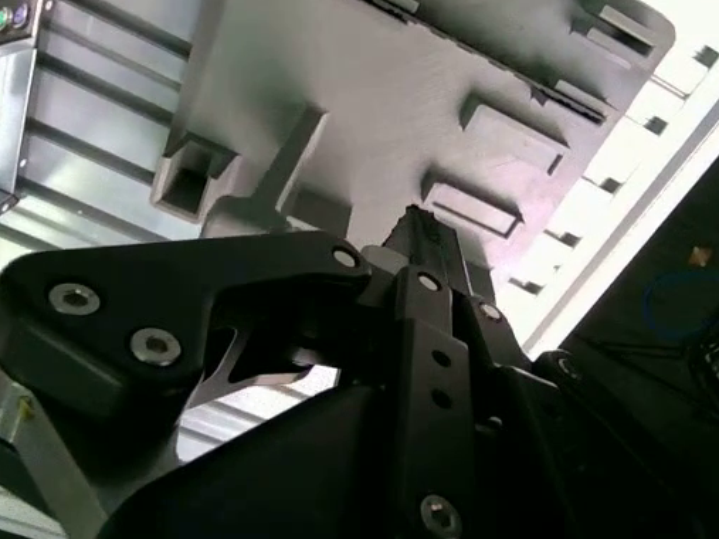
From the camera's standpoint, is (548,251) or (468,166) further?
(548,251)

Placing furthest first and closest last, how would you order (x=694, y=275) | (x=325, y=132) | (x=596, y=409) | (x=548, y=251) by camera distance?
(x=694, y=275), (x=548, y=251), (x=325, y=132), (x=596, y=409)

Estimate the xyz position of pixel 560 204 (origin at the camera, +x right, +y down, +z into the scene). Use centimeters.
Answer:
(11.7, -3.7, 32.2)

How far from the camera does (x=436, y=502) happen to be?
68mm

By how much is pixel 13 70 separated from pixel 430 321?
0.963 feet

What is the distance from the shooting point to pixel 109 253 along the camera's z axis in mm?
89

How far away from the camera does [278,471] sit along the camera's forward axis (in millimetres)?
70

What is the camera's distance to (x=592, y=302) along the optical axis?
0.358 metres

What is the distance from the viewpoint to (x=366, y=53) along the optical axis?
0.937 feet

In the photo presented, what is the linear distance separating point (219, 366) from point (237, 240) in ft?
0.079

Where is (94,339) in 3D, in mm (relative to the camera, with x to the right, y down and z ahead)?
(-34, 9, 74)

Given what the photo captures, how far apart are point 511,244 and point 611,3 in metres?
0.136

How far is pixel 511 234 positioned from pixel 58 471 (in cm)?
27.9

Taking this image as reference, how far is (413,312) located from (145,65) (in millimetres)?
260

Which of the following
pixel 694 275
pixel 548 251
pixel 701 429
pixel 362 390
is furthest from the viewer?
pixel 701 429

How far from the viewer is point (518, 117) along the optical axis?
0.295m

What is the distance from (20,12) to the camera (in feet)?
0.895

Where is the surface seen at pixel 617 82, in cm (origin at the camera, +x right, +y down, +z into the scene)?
(13.3, -9.6, 28.3)

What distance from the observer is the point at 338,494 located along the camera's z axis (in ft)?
0.232

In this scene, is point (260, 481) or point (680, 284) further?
point (680, 284)

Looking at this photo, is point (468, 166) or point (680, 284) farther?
point (680, 284)

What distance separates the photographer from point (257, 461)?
0.230 ft

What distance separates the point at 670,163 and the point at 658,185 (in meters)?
0.013
